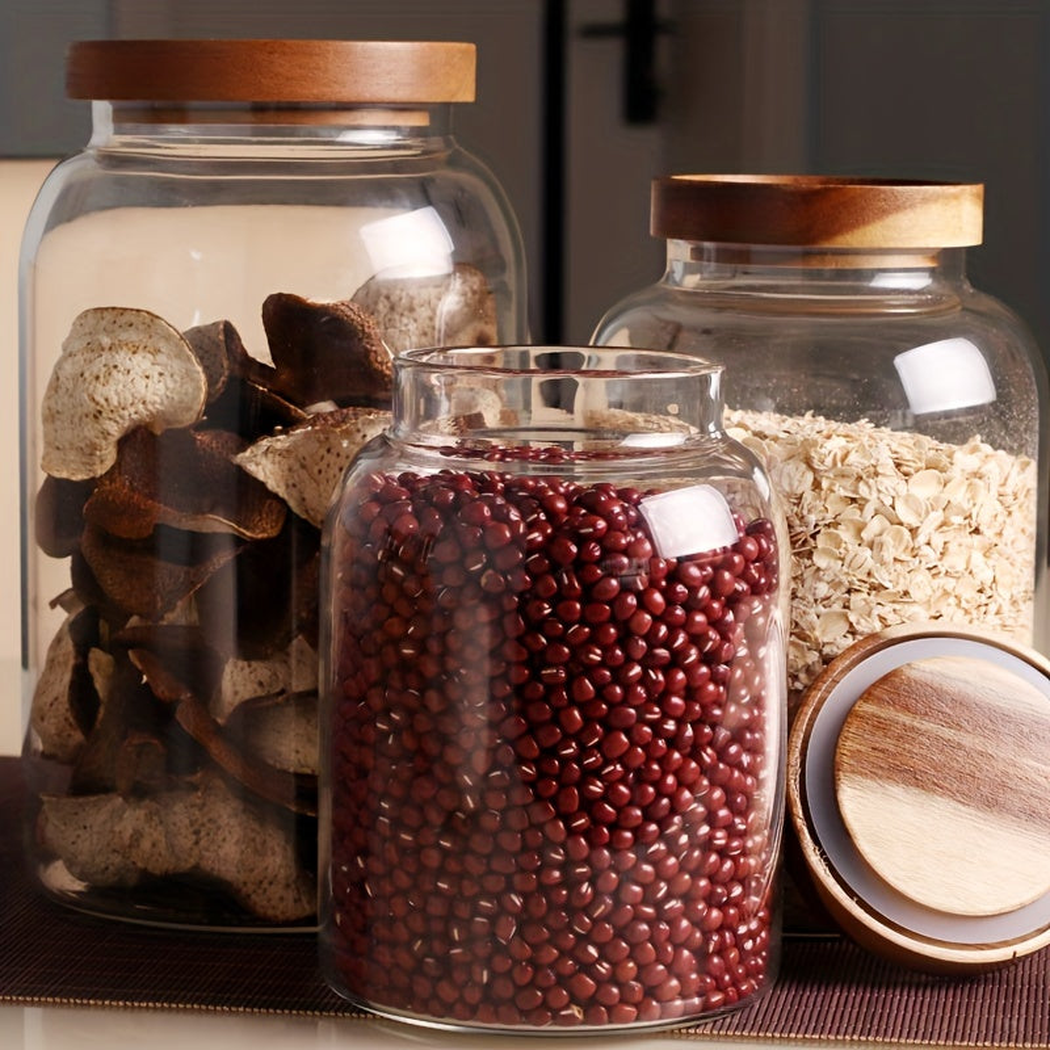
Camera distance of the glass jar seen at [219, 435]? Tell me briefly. About 71.6 cm from the camera.
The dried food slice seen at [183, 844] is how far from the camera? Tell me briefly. Maybe 72.8 cm.
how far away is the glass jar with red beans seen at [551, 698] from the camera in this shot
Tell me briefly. Estimated at 65.3 cm.
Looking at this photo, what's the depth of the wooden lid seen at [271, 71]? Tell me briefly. I'd estimate 70.7 cm.
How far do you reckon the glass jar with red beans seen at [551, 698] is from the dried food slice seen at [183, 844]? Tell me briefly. It's about 13.2 cm.
